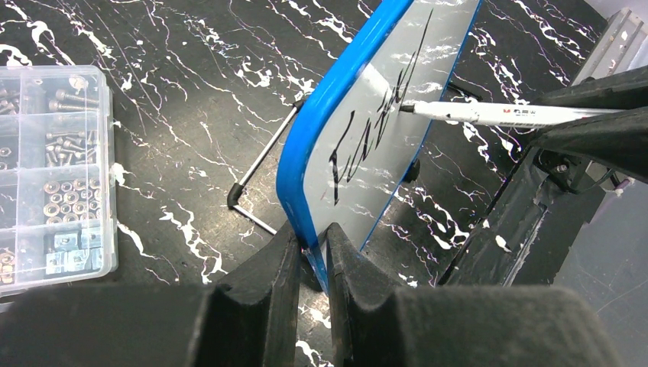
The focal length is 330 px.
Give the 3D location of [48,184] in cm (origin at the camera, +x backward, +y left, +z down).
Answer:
(-29.2, 24.1, -0.2)

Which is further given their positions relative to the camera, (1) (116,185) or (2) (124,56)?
(2) (124,56)

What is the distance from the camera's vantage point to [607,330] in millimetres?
425

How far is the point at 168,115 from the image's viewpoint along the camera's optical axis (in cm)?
36.5

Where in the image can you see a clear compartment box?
[53,176]

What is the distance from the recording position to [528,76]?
1.624 feet

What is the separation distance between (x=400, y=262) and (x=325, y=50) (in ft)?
0.931

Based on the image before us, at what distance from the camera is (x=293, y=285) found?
0.102 meters

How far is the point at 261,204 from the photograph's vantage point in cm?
36.4

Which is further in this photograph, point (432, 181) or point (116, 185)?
point (432, 181)

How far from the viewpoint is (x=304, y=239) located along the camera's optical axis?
118 mm

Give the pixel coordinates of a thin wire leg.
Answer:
[267,153]

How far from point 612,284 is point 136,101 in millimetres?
647

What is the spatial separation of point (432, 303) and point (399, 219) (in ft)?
1.230

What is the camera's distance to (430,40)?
0.138 m

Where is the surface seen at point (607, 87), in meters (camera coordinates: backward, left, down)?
(-0.144, -0.128, -0.044)

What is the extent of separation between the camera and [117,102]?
355 millimetres

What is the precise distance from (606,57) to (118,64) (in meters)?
0.731

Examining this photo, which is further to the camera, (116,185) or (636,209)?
(636,209)
